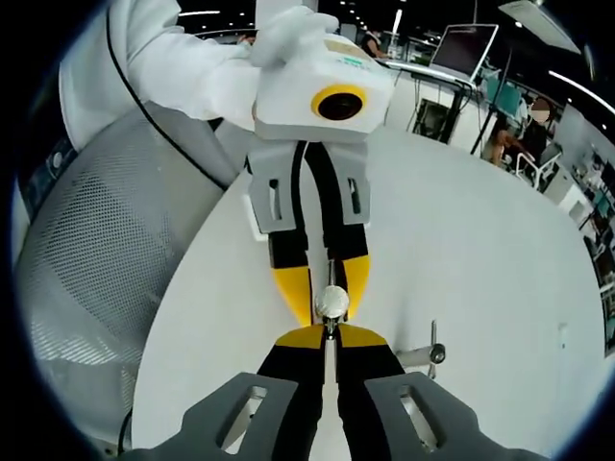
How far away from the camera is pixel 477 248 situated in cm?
21.3

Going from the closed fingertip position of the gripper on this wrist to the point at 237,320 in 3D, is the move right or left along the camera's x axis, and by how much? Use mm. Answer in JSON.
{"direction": "left", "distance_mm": 74}

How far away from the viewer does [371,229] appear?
0.224 m

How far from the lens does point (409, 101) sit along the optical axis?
1.427 meters

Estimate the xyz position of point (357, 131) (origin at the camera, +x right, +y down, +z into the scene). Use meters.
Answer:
(0.024, -0.064, 0.113)

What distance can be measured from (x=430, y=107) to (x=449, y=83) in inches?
76.05

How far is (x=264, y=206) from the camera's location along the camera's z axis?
0.115 meters

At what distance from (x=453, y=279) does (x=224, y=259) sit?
0.802ft

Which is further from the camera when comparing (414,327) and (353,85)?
(414,327)

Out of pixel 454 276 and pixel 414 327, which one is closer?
pixel 414 327

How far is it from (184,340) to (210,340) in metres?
0.028

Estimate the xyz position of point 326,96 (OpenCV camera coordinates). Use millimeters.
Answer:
(3, -64, 78)

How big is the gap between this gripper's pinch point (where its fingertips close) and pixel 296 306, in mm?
28

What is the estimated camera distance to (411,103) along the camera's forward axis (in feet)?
4.694

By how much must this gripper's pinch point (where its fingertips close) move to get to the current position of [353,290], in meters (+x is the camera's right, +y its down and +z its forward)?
(0.018, -0.025, 0.004)

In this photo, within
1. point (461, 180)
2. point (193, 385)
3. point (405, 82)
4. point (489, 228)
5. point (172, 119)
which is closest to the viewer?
point (193, 385)

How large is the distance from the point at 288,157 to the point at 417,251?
168mm

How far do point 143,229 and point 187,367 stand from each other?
0.157 meters

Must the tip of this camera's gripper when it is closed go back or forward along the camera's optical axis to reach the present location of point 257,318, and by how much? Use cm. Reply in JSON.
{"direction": "forward", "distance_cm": 3.3}

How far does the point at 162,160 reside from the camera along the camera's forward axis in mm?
181

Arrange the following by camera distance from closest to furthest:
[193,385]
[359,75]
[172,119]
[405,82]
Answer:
1. [359,75]
2. [193,385]
3. [172,119]
4. [405,82]

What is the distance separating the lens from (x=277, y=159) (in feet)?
0.387

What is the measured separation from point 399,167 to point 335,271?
0.823ft

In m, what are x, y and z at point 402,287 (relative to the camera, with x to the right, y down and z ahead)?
(0.080, 0.051, 0.181)

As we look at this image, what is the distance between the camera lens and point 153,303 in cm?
17.0

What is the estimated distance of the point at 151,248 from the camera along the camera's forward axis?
17.8cm

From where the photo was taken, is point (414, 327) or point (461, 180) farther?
point (461, 180)
